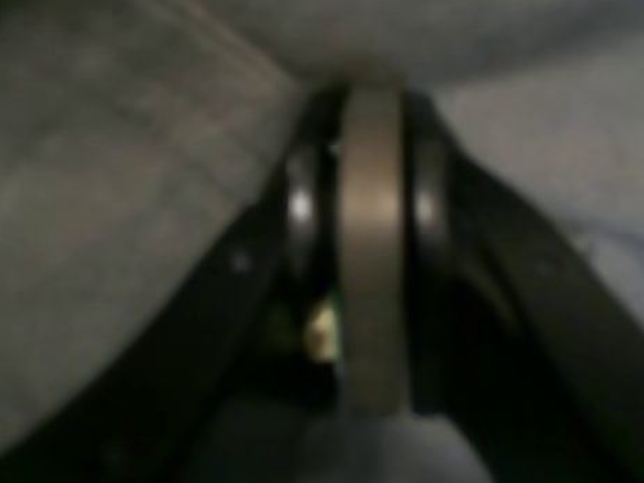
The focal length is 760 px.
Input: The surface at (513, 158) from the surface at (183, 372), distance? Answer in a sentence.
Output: I'd say 6.9 cm.
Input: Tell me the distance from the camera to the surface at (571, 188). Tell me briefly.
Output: Maybe 11.8 cm.
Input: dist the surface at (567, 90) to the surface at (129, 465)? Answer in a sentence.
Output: They're about 8.9 cm apart.
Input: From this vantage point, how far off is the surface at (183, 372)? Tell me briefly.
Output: Roughly 6.9 cm from the viewpoint.
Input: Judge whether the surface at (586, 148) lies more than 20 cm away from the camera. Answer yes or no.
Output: No
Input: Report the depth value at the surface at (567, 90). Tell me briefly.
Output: Roughly 11.8 cm.
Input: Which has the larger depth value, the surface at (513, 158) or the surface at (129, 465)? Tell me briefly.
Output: The surface at (513, 158), I'd say.
